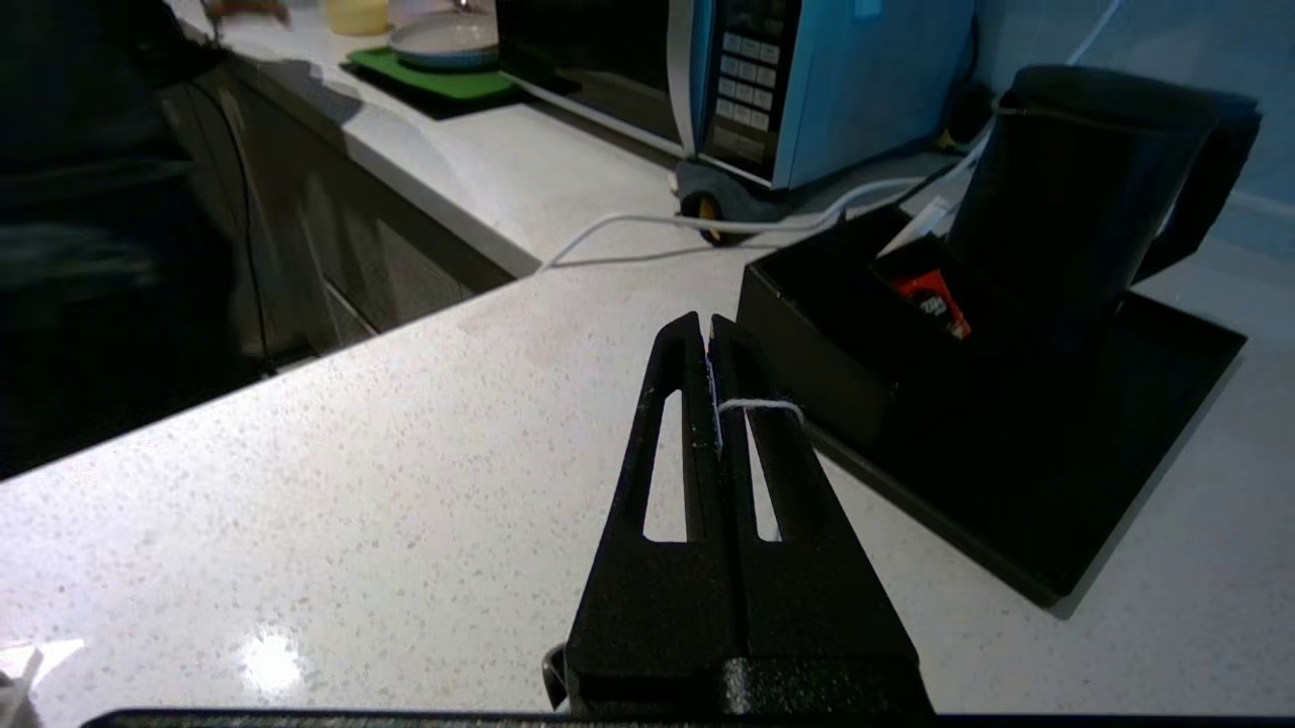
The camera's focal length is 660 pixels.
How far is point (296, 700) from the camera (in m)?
0.285
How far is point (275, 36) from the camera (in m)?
1.109
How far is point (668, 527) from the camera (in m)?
0.369
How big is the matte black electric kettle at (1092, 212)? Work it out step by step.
True size ≈ 17.9 cm
Endpoints: (1046, 341), (1141, 78)
Size in the image = √((1141 - 1046)² + (341 - 78)²) = 280 px
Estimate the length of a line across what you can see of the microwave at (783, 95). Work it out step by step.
True size ≈ 50.0 cm
Endpoints: (534, 95), (946, 95)
Size in the image = 946 - 534 = 412 px
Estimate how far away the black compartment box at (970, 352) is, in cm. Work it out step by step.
True size ≈ 25.6 cm
Endpoints: (807, 239), (1149, 476)
Size in the image = √((1149 - 807)² + (476 - 239)²) = 416 px
Depth = focal length × true size / size in the image = 660 × 25.6 / 416 = 40.6 cm
